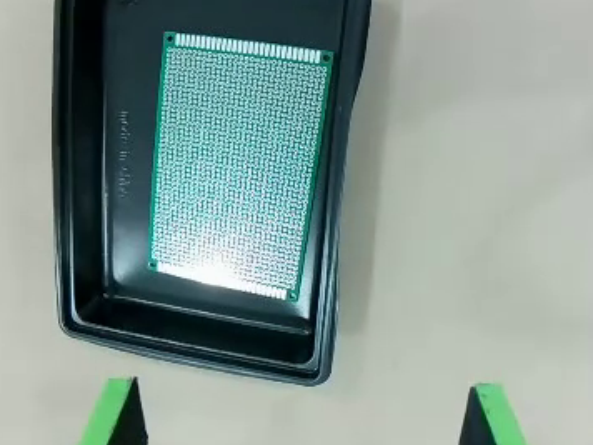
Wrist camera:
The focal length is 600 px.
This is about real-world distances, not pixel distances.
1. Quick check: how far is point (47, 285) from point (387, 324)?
Around 19.2 centimeters, point to point.
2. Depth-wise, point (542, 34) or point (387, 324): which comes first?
Point (542, 34), it seems.
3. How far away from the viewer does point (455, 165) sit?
Approximately 25.5 centimeters.
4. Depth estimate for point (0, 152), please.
Around 30.4 centimeters.
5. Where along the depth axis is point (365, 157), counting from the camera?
Point (365, 157) sits about 26.3 centimeters away.
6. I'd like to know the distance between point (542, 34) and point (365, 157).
Just about 9.6 centimeters.
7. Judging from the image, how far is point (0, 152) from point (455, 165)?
approx 24.1 centimeters
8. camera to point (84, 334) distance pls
That's 28.4 centimeters.
